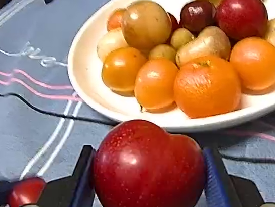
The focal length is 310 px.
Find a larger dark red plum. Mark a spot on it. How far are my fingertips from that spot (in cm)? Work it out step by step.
Where the fingertips would meet: at (154, 160), depth ≈ 12.9 cm
Larger dark red plum: at (149, 180), depth ≈ 9.6 cm
Ahead = object depth - fingertip depth = 9.6 - 12.9 = -3.3 cm
Right of the fingertips ≈ -0.2 cm
Down from the fingertips ≈ -0.3 cm
Straight-line distance = sqrt(ahead^2 + right^2 + down^2) = sqrt((-3.3)^2 + (-0.2)^2 + (-0.3)^2) = 3.3 cm
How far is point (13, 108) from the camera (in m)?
0.299
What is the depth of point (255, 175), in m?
0.178
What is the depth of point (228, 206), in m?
0.083
